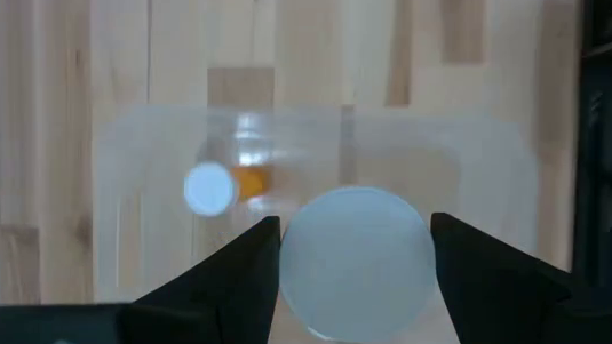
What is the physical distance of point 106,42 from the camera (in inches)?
10.27

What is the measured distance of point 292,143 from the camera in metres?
0.24

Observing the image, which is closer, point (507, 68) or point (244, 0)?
point (507, 68)

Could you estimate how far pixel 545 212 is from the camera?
0.22 meters

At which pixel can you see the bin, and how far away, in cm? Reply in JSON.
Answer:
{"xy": [134, 164], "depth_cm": 26.1}

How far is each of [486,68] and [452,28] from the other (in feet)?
0.11

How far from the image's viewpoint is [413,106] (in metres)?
0.23

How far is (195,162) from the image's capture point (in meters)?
0.26

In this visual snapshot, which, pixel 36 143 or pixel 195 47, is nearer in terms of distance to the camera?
pixel 195 47

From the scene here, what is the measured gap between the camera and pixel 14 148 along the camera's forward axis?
0.28 metres

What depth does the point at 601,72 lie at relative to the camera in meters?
0.20

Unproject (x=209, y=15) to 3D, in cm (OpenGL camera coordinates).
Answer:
(-6.4, 10.4, -24.6)

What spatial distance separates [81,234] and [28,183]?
5.7cm

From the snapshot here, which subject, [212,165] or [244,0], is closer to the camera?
[212,165]

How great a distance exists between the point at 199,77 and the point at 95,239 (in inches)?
5.54

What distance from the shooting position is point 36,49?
0.27 metres

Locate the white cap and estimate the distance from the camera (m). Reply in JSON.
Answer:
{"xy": [352, 257], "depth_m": 0.102}

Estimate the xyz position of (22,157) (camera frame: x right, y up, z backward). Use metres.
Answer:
(-0.210, 0.011, -0.280)

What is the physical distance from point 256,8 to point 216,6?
1.08 inches
